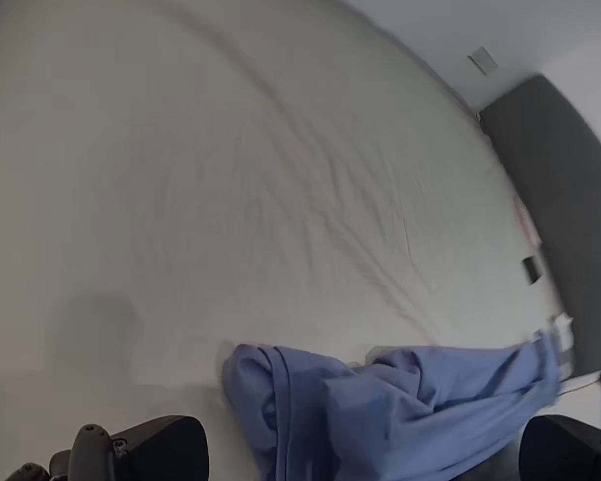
camera depth of pixel (542, 184): 90cm
range to pixel (349, 95): 41cm
depth to pixel (524, 212): 92cm
distance from camera to pixel (398, 160): 38cm
pixel (486, 103) camera range: 127cm
straight-line distance pixel (524, 212) to pixel (266, 337): 124cm
est. distance pixel (349, 95) to pixel (404, 273): 30cm
more distant of pixel (266, 337) / pixel (404, 273): pixel (404, 273)
